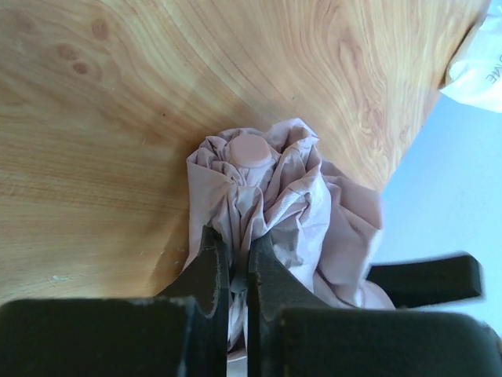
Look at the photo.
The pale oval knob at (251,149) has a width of 1.6 cm.
